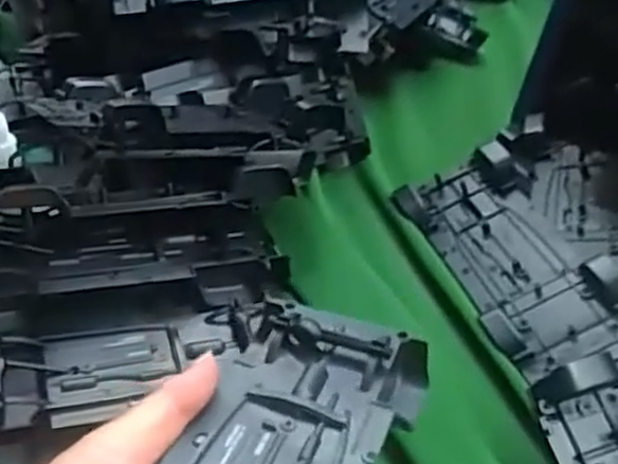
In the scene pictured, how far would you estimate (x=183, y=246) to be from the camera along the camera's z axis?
1.439 ft

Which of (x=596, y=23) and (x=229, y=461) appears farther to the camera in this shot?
(x=596, y=23)

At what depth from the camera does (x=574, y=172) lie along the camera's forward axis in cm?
57.1

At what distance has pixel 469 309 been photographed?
0.468m

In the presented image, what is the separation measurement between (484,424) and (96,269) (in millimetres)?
215

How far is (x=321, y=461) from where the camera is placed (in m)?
0.272

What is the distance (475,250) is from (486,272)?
20 mm

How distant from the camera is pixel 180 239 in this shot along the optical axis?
0.441 metres

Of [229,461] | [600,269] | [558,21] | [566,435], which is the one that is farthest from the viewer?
[558,21]

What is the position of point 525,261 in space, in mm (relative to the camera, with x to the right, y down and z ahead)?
(134, 18, 496)

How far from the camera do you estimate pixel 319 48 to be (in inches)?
22.09

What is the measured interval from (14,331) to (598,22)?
0.434 meters

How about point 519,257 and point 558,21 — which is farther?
point 558,21

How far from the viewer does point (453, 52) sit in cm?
77.7

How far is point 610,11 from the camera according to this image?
21.27 inches

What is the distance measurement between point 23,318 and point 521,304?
28.7 cm

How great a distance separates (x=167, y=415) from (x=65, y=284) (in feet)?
0.500

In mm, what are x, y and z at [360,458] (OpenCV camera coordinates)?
(18, 80, 274)

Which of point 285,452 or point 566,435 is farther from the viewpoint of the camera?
point 566,435

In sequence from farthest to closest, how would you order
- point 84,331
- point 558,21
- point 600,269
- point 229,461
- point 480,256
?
point 558,21
point 480,256
point 600,269
point 84,331
point 229,461

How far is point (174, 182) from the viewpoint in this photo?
1.462 feet

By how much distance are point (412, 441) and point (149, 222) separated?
188mm

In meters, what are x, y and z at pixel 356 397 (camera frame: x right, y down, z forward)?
(0.018, 0.064, 0.299)
